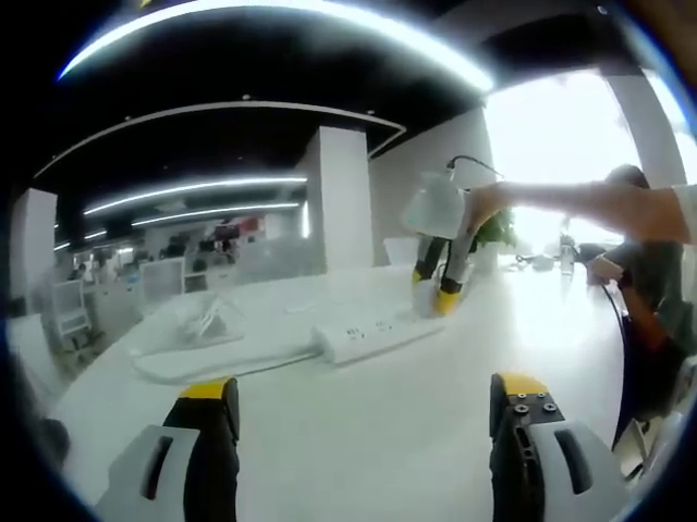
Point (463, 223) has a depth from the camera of 0.265 meters.
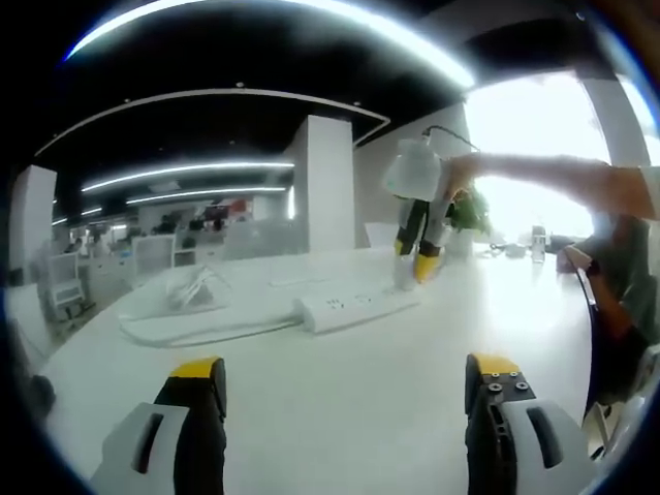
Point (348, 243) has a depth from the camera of 3.043 meters.
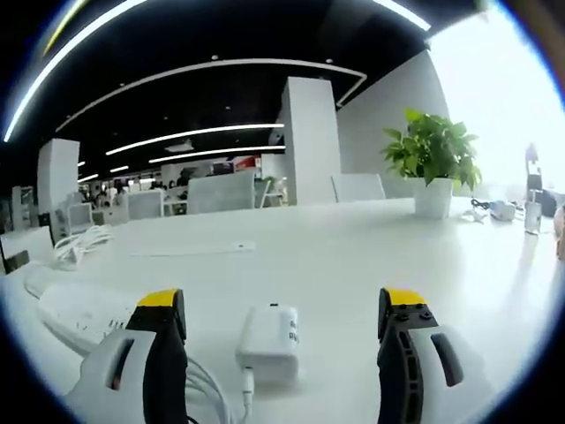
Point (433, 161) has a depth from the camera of 0.358 meters.
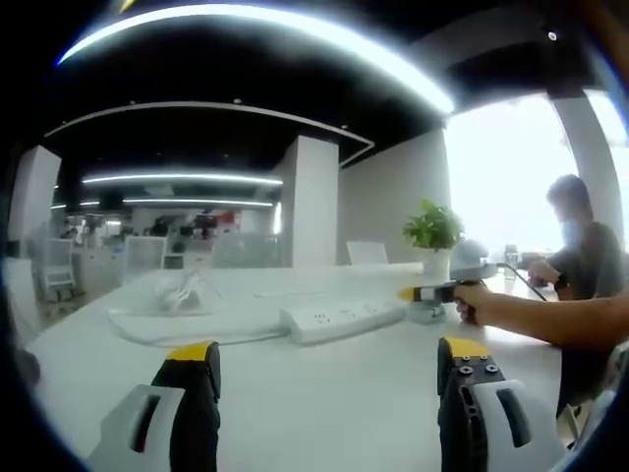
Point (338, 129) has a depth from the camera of 2.635 meters.
